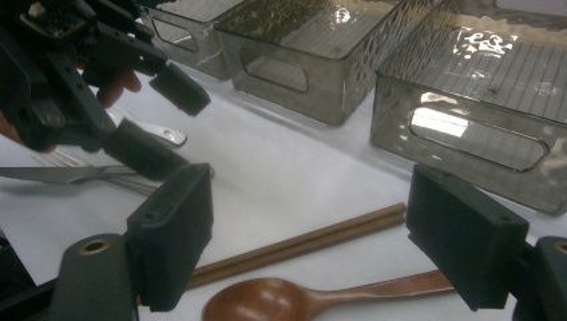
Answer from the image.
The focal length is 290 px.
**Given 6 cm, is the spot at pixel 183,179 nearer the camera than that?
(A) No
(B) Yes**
(A) No

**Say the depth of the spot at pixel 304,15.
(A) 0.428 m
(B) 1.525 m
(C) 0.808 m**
(A) 0.428 m

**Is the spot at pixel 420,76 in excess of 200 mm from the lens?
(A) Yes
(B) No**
(A) Yes

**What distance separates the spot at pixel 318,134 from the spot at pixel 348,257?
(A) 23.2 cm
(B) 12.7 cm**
(B) 12.7 cm

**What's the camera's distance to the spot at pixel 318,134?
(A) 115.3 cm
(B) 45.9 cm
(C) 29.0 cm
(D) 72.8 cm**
(C) 29.0 cm

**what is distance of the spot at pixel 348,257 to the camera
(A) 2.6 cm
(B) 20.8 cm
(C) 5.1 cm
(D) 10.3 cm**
(B) 20.8 cm

